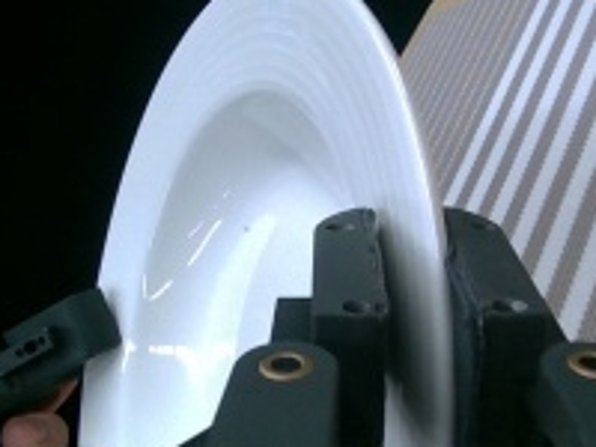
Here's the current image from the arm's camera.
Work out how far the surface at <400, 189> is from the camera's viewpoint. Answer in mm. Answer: 96 mm.
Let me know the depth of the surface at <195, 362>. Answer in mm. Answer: Around 225 mm.
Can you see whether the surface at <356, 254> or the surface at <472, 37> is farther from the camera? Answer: I think the surface at <472, 37>.
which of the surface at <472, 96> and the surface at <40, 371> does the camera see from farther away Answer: Probably the surface at <472, 96>.
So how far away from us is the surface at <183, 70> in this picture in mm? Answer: Close to 216 mm.
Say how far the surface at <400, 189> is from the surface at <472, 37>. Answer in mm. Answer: The distance is about 416 mm.
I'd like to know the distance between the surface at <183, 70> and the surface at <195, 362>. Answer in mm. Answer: approx 98 mm
